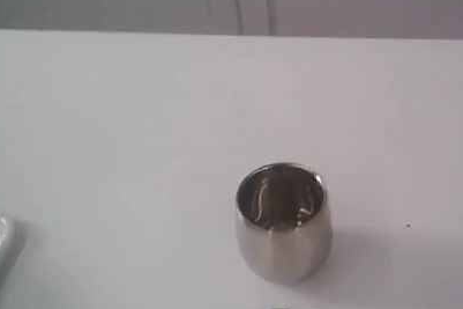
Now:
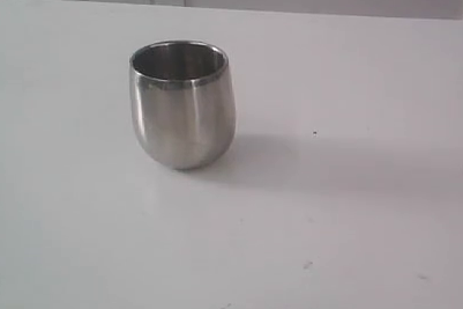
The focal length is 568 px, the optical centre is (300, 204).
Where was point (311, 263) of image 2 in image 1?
out of view
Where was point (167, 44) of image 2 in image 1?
[267, 168]
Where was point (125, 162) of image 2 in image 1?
[231, 270]
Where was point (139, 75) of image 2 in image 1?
[242, 218]
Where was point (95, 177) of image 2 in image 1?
[206, 290]
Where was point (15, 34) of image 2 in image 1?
[113, 92]
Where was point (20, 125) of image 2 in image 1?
[133, 222]
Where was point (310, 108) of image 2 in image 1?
[402, 188]
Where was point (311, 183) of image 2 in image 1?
[406, 296]
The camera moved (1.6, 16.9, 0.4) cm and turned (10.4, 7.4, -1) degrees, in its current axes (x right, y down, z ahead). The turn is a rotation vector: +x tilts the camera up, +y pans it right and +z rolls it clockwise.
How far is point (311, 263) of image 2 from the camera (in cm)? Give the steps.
In image 1: out of view, so can't triangulate
Depth by eye ≈ 36.0 cm
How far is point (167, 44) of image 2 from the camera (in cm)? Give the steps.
In image 1: (267, 168)
Lens distortion: small
Corrected for the turn = (267, 168) rotated by (-10.4, -7.4, 1) degrees = (192, 271)
Shift in y = 271 - 44 = 227 px
Pixels from centre = 271 - 204 = 67 px
Depth = (focal length * move down - pixels from centre * move ahead) / shift = (568 * 16.9 - 67 * 0.4) / 227 = (9599.2 - 26.8) / 227 = 9572.4 / 227 = 42.2 cm
